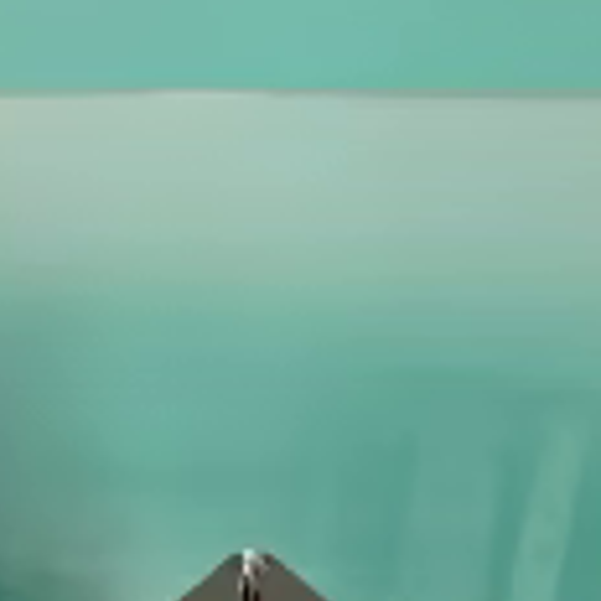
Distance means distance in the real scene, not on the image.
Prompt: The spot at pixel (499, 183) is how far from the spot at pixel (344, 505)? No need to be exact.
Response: 7 inches

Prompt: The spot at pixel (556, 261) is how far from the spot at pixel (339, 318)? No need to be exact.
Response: 4 inches

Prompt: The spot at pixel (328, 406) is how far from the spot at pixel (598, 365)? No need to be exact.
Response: 5 inches

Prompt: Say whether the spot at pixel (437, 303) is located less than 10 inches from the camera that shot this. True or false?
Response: false

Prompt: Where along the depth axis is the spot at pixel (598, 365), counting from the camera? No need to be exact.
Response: I'd say 23 inches.

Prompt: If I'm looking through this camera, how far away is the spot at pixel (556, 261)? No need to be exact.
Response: Approximately 24 inches.

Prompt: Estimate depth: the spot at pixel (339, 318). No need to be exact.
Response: It's 24 inches away.

